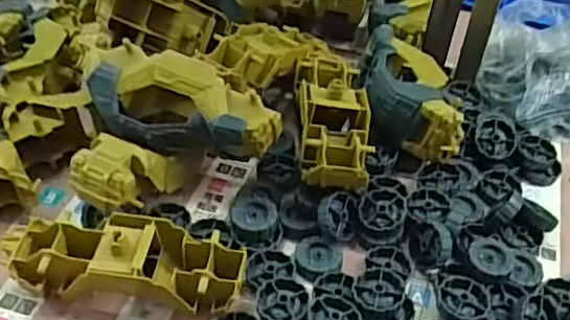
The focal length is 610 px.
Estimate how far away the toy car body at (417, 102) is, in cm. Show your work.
Edges: (390, 25), (411, 153)
Physical span ≈ 12.3 cm
Span in the image = √((411 - 390)² + (153 - 25)²) = 130 px
Distance = focal length × physical span / span in the image = 610 × 12.3 / 130 = 57.7 cm
